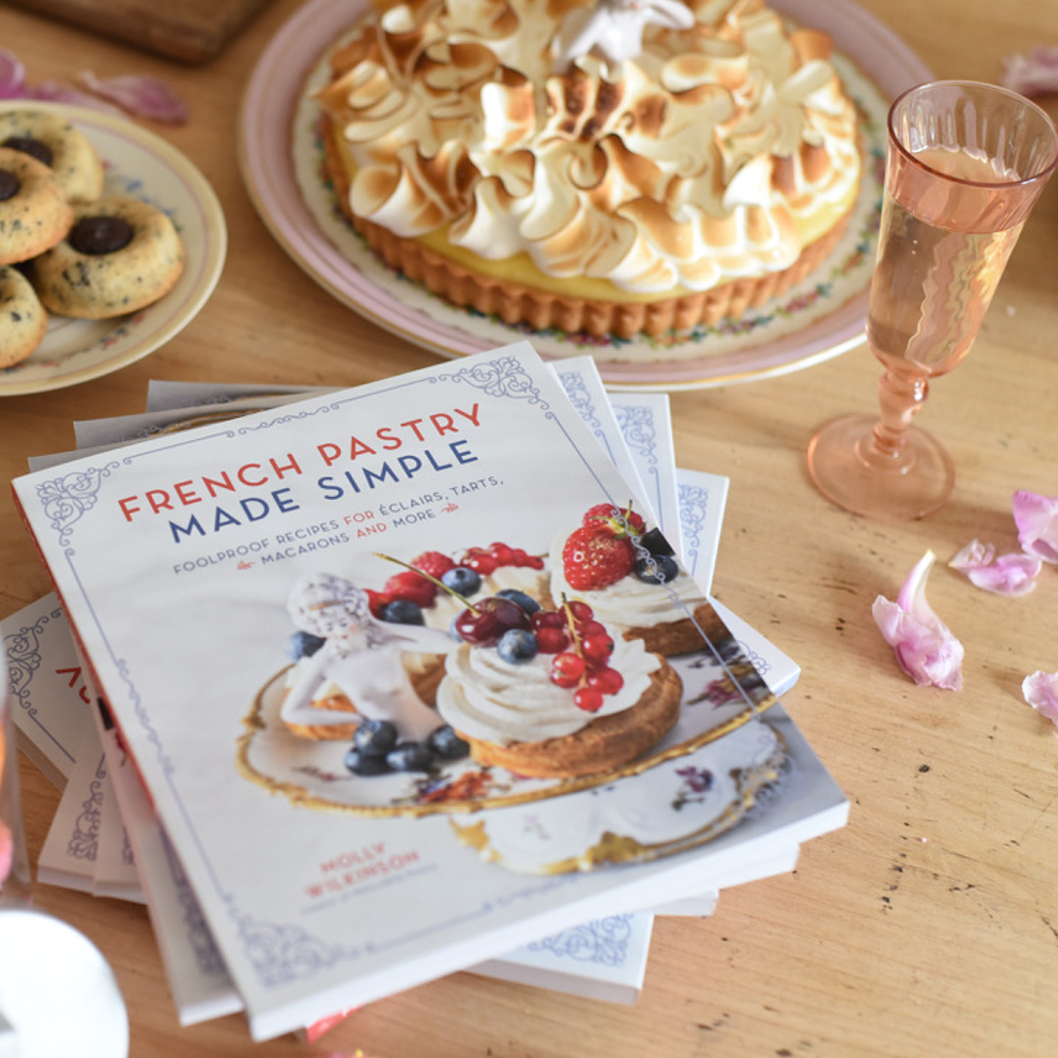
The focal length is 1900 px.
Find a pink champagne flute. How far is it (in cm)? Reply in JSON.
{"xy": [933, 281], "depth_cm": 73.2}
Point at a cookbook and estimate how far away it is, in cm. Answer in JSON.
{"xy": [406, 680], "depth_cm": 64.0}
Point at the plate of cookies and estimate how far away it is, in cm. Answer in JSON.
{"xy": [9, 243], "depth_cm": 80.2}
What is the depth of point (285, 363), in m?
0.830
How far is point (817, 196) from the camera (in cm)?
84.6
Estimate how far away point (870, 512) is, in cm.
78.0
